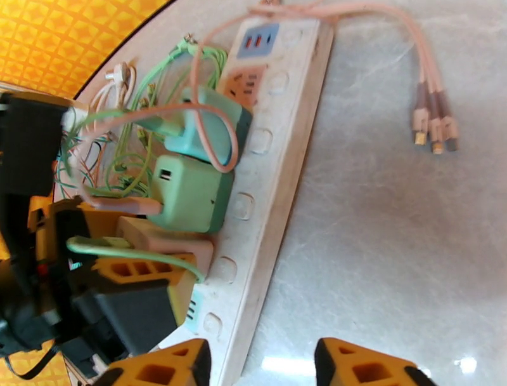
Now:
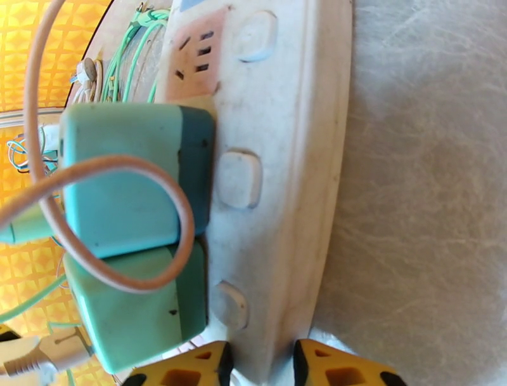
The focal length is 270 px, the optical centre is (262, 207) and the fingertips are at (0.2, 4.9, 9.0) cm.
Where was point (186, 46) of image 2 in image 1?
[239, 79]
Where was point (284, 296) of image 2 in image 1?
[274, 195]
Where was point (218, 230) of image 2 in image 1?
[244, 165]
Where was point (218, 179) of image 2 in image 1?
[249, 141]
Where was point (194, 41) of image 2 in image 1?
[245, 78]
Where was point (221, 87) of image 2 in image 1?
[257, 102]
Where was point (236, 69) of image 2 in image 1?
[266, 95]
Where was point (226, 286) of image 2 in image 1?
[242, 194]
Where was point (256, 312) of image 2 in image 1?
[259, 203]
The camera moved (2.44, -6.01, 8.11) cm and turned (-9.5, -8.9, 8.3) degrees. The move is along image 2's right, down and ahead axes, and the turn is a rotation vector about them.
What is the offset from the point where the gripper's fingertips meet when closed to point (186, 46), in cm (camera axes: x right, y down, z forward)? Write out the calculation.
Match in image 1: (239, 79)
Lens distortion: too large to triangulate
Depth by eye ≈ 8.4 cm
Right of the camera ≈ -2.9 cm
Down from the camera ≈ -6.1 cm
From the fingertips = (right, down, depth) - fingertips = (-2.9, -6.1, 8.4) - (0.2, 4.9, 9.0) = (-3.1, -11.0, -0.6) cm
If I closed now, would that point be between the fingertips? no
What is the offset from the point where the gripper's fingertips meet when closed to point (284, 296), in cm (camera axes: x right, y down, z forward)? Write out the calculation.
Match in image 1: (274, 195)
Lens distortion: small
Without the rotation = (274, 195) rotated by (9.5, 8.9, -8.3) degrees = (312, 144)
Disparity in y = 144 - 296 = -152 px
Pixels from centre = 144 - 207 = -63 px
Depth = (focal length * move down - pixels from centre * move ahead) / disparity = (270 * (-6.01) - (-63) * 8.11) / (-152) = (-1622.7 - (-510.93)) / (-152) = -1111.77 / (-152) = 7.3 cm
Right of the camera = (x - centre x) * depth / focal length = (284 - 262) * 7.3 / 270 = 0.6 cm
Down from the camera = (y - centre y) * depth / focal length = (296 - 207) * 7.3 / 270 = 2.4 cm
From the fingertips = (right, down, depth) - fingertips = (0.6, 2.4, 7.3) - (0.2, 4.9, 9.0) = (0.4, -2.5, -1.7) cm
If I closed now, would that point be between the fingertips? no
